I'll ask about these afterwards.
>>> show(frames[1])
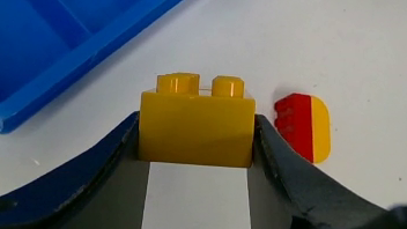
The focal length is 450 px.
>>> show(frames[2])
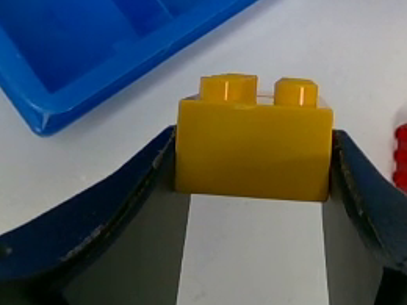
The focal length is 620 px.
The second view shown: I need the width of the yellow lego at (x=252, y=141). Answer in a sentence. A gripper closing on the yellow lego at (x=252, y=141) needs an opening of about 3.1 cm.
